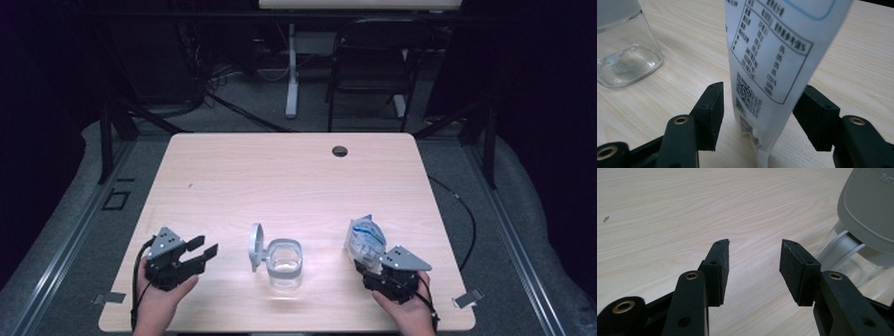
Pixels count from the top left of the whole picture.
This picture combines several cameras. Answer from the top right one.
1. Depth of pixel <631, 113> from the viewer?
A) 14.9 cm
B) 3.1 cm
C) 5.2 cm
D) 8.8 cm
A
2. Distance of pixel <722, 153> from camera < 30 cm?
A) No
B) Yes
B
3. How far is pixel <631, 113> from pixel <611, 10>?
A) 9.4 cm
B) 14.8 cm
A
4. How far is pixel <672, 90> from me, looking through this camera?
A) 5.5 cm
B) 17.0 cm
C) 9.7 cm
B
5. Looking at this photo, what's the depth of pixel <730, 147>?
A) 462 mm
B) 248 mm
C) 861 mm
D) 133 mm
D
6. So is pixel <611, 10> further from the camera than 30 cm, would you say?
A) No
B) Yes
A
